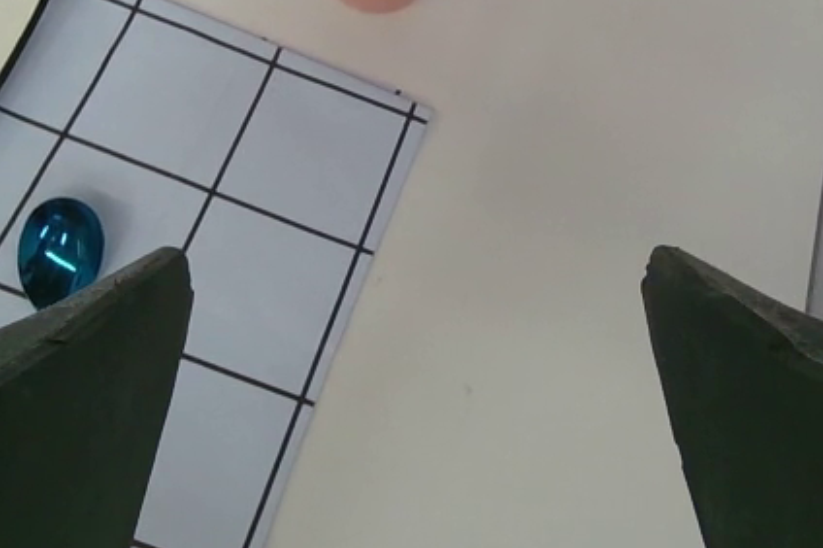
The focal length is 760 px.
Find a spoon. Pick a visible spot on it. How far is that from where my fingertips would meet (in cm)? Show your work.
Where the fingertips would meet: pixel (415, 262), depth ≈ 14.9 cm
Spoon: pixel (63, 236), depth ≈ 35.1 cm
Ahead = object depth - fingertip depth = 35.1 - 14.9 = 20.2 cm
Right of the fingertips ≈ -16.7 cm
Down from the fingertips ≈ 1.1 cm
Total distance = √(ahead² + right² + down²) = √(20.2² + (-16.7)² + 1.1²) = 26.2 cm
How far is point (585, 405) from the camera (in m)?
0.40
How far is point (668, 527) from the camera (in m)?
0.39
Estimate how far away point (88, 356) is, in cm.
10.3
